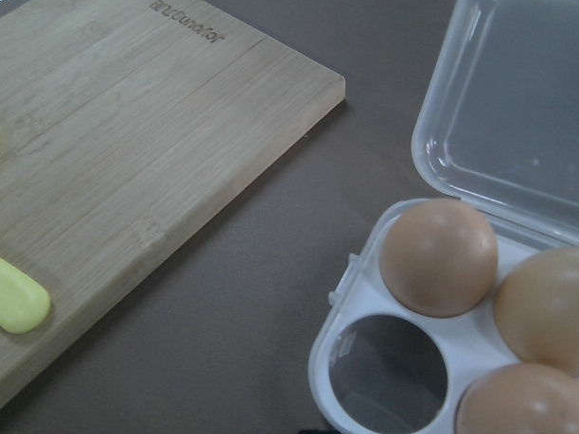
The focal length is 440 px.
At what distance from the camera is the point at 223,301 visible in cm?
21.1

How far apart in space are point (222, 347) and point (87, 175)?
0.12 m

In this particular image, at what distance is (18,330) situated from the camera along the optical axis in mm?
186

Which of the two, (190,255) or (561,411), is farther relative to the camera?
(190,255)

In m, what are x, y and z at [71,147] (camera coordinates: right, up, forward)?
(-0.122, 0.039, 0.246)

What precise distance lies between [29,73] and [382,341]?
271 millimetres

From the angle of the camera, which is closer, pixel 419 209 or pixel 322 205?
pixel 419 209

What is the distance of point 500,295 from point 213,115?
174mm

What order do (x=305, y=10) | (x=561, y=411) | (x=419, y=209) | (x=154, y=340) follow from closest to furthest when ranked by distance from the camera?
(x=561, y=411), (x=419, y=209), (x=154, y=340), (x=305, y=10)

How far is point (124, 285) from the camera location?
8.21 inches

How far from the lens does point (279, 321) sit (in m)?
0.20

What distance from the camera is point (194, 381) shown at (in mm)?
192

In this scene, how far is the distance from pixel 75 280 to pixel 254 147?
11.0 cm

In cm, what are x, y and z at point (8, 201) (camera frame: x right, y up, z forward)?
(-14.7, 0.8, 22.9)

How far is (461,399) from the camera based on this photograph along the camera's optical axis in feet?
0.50

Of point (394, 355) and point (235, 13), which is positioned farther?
point (235, 13)

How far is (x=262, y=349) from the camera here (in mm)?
197

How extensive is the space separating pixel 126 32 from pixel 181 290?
19.0 cm

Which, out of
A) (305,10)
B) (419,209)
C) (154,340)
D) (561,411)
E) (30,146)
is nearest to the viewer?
(561,411)

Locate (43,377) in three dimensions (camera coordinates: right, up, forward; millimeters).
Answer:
(-111, -73, 198)

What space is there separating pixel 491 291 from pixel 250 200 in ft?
0.42

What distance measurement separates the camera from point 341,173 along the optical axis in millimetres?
245

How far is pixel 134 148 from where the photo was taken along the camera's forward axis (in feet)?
0.80
